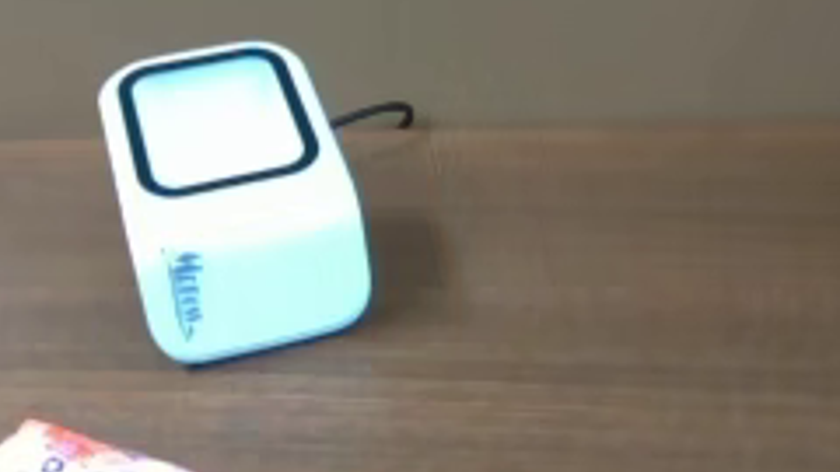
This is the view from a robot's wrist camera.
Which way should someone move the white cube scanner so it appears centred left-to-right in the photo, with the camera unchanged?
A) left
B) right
B
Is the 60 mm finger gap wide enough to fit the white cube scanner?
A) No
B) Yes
A
